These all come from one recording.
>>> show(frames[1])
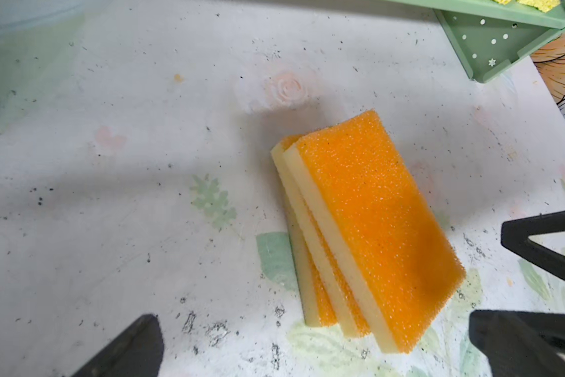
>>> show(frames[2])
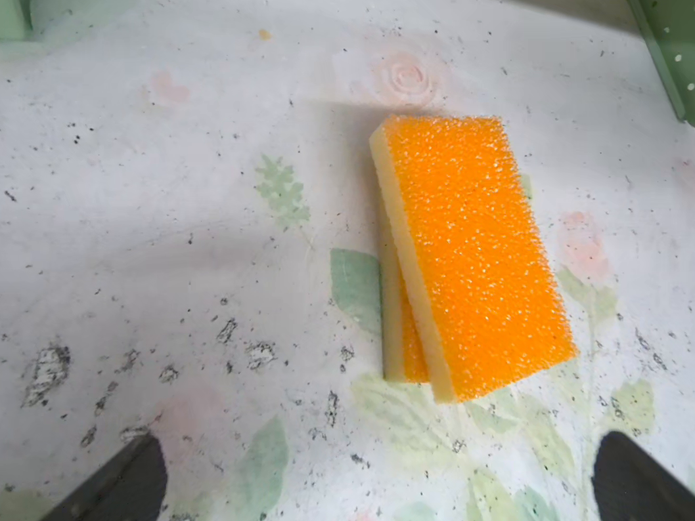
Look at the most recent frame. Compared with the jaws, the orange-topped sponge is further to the right in the image.
